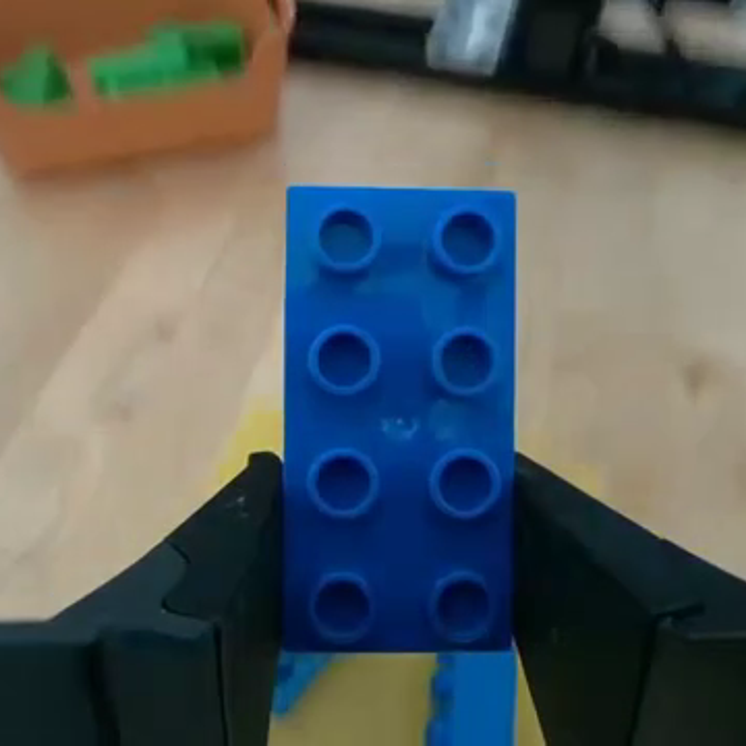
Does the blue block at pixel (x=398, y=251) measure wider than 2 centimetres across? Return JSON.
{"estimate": true}
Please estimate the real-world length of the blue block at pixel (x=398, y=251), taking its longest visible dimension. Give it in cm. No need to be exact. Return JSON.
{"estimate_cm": 6}
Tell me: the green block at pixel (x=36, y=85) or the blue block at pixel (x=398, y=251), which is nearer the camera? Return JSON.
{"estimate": "blue block"}
